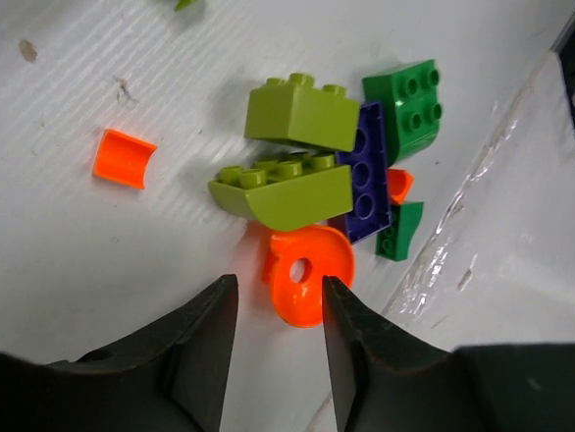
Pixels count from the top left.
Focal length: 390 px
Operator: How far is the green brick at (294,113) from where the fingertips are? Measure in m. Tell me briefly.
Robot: The gap between the jaw tips and the green brick at (294,113) is about 0.063 metres.
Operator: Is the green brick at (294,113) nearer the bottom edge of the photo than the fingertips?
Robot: No.
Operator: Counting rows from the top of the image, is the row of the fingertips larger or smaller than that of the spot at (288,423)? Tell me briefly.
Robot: The row number is smaller for the fingertips.
